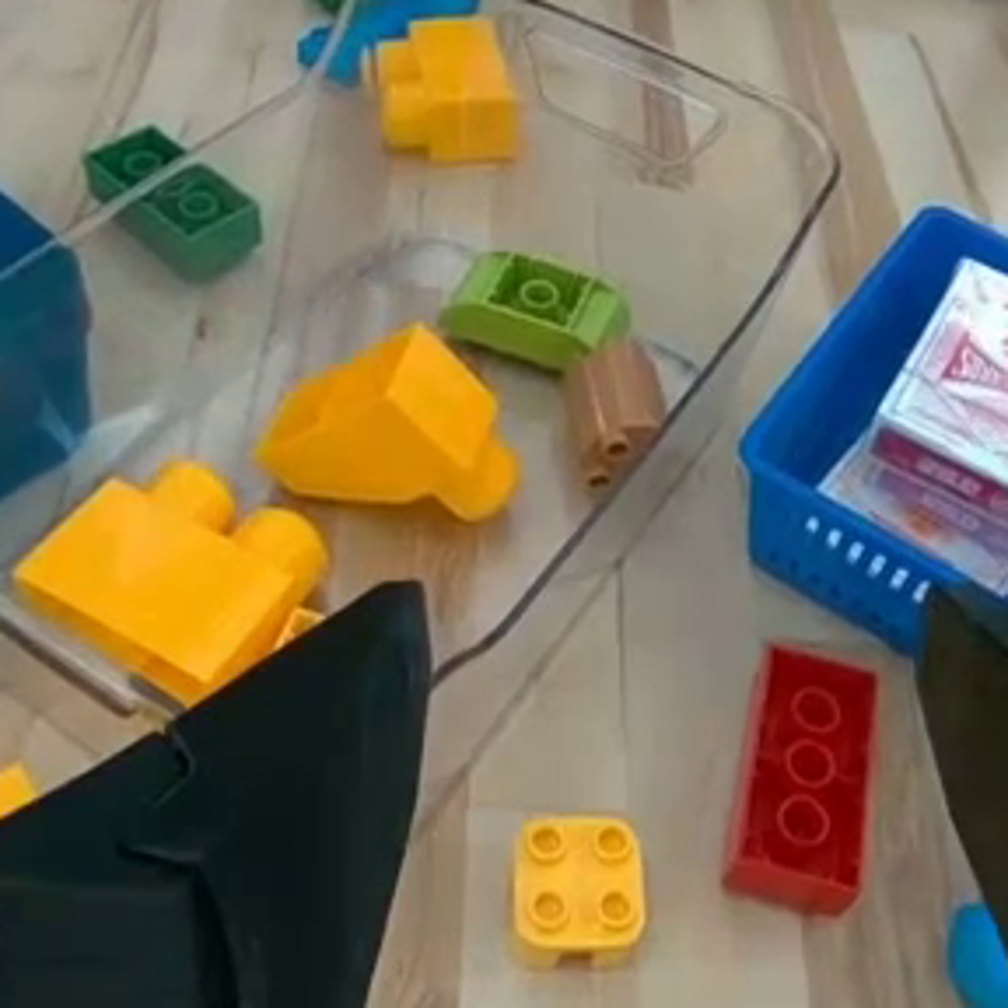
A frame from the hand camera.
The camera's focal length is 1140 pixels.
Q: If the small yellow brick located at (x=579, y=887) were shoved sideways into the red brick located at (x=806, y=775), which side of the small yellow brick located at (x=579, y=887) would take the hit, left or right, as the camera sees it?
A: Right.
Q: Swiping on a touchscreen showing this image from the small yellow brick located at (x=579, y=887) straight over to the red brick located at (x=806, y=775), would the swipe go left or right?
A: Right.
